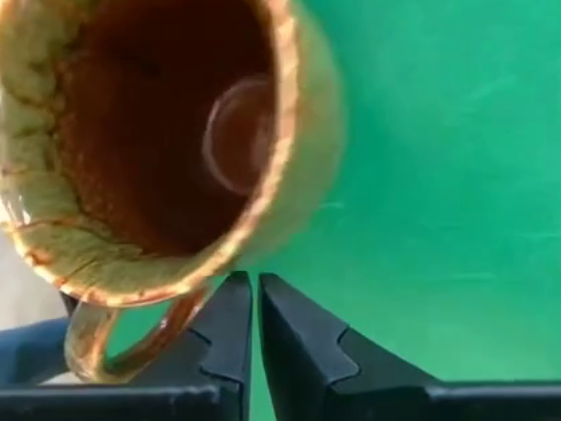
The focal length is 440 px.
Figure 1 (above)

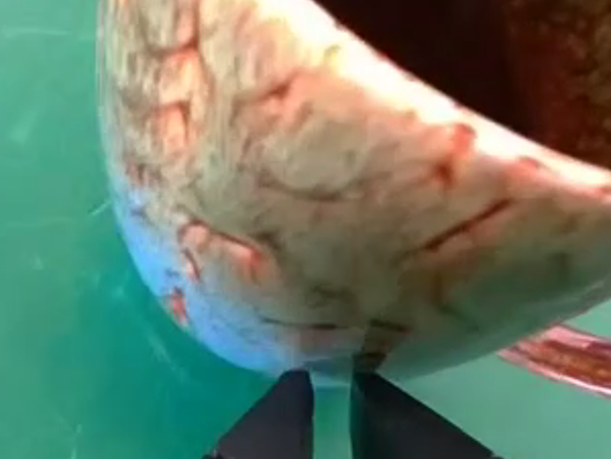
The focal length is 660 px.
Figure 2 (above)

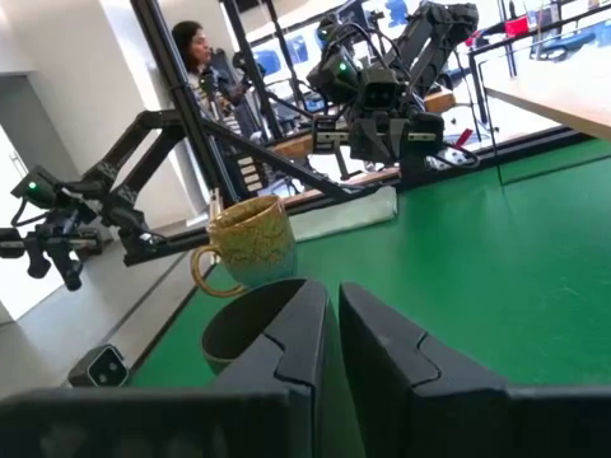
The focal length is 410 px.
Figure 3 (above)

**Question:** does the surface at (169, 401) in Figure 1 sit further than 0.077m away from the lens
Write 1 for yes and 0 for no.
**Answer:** 0

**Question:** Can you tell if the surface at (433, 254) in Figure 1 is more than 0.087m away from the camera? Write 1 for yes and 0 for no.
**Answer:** 1

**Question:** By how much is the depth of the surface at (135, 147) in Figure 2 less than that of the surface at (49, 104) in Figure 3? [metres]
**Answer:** 3.680

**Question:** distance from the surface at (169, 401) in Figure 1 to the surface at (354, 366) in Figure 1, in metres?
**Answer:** 0.038

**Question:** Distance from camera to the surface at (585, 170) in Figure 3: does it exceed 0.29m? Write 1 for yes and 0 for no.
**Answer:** 1

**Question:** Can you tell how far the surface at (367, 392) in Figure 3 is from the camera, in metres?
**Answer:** 0.083

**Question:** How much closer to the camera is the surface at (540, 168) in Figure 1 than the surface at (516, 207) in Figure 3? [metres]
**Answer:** 0.370

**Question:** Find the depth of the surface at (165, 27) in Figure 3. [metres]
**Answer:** 0.692

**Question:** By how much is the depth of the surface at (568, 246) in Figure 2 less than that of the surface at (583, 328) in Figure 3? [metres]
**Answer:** 0.254

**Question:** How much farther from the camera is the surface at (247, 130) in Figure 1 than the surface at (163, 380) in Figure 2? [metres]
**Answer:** 0.033

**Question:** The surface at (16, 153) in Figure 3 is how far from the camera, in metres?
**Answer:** 3.428

